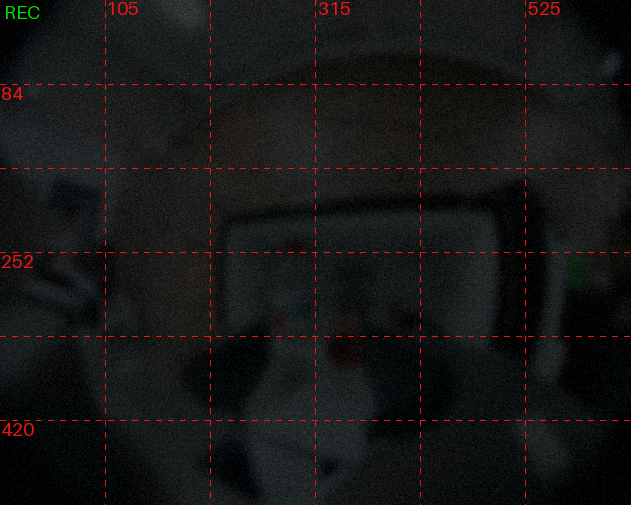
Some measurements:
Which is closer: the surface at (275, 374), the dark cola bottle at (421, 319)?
dark cola bottle at (421, 319)
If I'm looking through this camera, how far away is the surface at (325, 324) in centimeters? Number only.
34.4
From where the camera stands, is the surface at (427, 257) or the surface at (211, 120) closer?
surface at (427, 257)
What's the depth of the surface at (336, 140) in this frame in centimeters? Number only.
58.8
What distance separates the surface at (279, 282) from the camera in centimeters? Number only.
25.2
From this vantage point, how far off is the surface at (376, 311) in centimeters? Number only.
34.5
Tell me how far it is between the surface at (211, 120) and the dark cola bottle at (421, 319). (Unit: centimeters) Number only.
173.6
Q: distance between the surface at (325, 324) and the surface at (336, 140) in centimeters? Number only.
69.3
